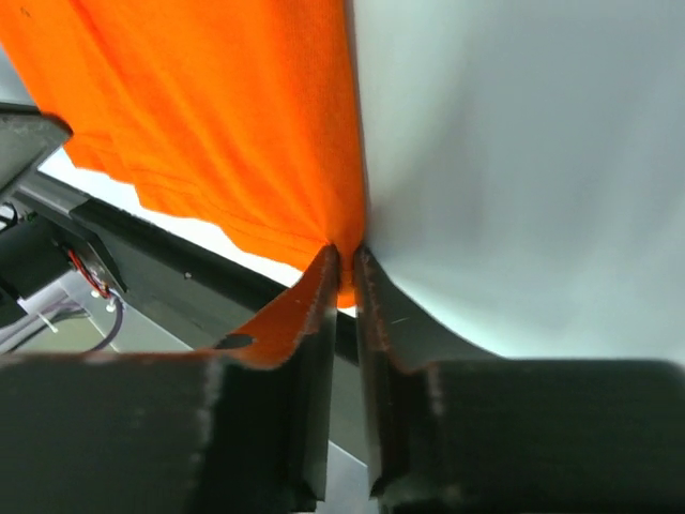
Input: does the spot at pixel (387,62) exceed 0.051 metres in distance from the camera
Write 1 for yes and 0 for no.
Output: 1
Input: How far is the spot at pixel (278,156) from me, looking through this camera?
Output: About 0.151 metres
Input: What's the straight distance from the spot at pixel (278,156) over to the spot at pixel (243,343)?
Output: About 0.095 metres
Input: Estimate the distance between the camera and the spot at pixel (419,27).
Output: About 0.106 metres
